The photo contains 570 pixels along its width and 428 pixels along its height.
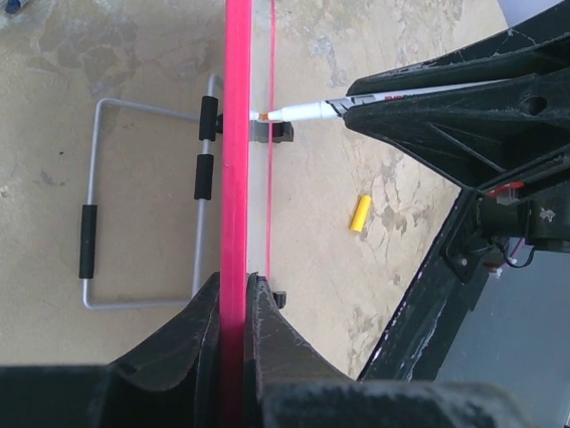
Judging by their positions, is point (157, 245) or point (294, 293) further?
point (294, 293)

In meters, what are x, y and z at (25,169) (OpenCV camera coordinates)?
(-0.175, -0.030, 0.280)

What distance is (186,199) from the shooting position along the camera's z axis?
13.89 inches

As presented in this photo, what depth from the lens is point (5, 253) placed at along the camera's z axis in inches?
10.75

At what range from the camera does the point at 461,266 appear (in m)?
0.590

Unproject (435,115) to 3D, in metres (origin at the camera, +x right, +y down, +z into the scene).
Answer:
(0.066, -0.043, 0.193)

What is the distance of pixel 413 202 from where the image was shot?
1.761ft

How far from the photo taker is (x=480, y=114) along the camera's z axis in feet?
0.603

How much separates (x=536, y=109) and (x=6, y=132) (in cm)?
30.0

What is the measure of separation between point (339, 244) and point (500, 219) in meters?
0.250

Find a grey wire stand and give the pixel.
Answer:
(88,241)

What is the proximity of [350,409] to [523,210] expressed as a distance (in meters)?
0.587

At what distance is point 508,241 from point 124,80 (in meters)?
0.566

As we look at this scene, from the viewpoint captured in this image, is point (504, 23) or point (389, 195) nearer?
point (389, 195)

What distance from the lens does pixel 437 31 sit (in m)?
0.563

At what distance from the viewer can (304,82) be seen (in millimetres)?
428

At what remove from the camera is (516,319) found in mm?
684

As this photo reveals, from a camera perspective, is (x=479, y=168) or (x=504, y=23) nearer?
(x=479, y=168)

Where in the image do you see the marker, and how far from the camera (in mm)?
[301, 113], 221 mm
